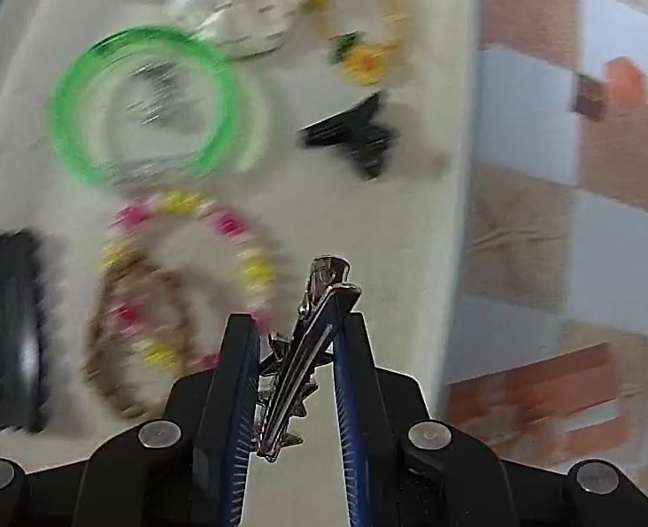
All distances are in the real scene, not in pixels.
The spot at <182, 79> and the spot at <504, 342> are 17.9 cm apart.
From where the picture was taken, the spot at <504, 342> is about 22.8 cm away.
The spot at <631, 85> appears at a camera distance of 25.7 cm.
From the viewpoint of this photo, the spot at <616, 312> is 23.6 cm away.
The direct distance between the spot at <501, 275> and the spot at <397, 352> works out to 5.8 cm.
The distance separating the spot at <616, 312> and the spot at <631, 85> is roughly 12.6 cm.
